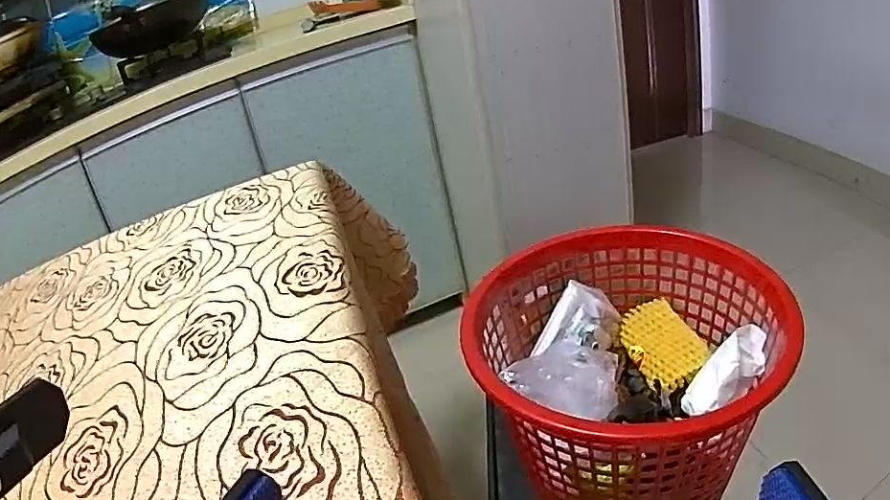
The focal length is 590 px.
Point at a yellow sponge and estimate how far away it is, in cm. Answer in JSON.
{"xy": [657, 341], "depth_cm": 40.9}
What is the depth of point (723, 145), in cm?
225.0
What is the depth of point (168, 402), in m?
0.321
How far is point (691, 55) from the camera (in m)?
2.198
